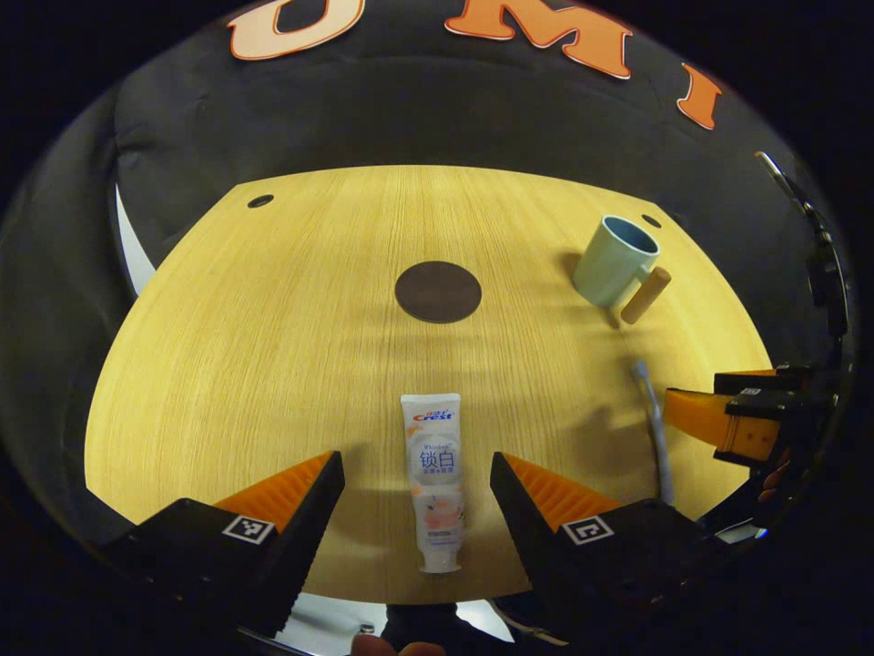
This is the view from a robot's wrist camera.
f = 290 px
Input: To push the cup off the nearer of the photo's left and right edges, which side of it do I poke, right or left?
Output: Left
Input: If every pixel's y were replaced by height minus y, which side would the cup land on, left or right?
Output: Right
